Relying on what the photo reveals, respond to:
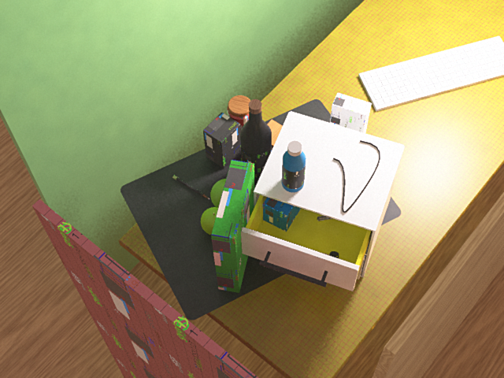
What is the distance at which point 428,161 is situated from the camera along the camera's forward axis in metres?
2.013

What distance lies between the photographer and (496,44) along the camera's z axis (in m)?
2.191

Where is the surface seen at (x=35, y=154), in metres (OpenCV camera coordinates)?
(-0.551, -0.087, 1.956)

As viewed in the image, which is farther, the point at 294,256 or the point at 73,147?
the point at 73,147

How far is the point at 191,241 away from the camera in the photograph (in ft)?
6.252

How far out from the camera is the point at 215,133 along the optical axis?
75.68 inches

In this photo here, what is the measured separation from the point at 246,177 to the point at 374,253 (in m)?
0.420

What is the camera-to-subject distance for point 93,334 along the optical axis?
2693 millimetres

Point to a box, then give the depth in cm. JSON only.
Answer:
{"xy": [350, 113], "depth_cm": 191.5}

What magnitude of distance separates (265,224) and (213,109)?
0.920m

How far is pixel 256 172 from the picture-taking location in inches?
75.75

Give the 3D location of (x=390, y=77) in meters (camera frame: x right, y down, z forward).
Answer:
(0.387, -0.310, 2.137)

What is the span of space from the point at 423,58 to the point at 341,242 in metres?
0.701

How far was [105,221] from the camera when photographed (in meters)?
2.454

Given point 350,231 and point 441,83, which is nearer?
point 350,231

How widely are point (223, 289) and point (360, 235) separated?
1.153 feet

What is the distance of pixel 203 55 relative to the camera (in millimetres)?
2351

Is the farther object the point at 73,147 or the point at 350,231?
the point at 73,147
